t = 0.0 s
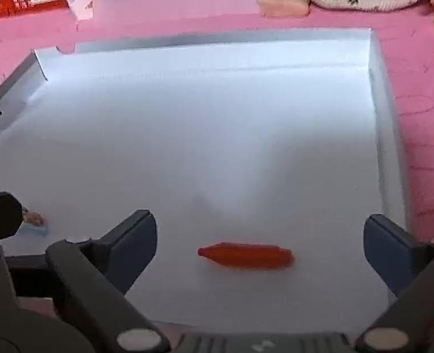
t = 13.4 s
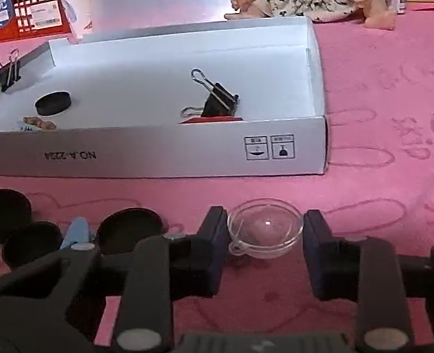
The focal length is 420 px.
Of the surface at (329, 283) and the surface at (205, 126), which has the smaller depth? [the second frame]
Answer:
surface at (329, 283)
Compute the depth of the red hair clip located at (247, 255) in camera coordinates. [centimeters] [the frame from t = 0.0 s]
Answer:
20.2
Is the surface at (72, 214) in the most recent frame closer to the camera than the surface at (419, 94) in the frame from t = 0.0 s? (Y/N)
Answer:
Y.
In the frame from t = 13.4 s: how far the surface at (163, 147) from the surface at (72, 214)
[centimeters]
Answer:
6.6
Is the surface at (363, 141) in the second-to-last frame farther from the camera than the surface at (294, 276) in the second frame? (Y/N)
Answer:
Y.
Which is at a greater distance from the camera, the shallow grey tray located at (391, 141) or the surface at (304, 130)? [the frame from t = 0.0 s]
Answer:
surface at (304, 130)
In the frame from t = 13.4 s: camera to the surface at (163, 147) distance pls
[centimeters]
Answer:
23.9
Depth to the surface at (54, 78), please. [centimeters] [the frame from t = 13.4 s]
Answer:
42.8
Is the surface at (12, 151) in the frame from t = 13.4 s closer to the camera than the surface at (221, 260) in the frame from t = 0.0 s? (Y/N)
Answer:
N.
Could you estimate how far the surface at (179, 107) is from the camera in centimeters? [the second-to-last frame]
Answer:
30.8
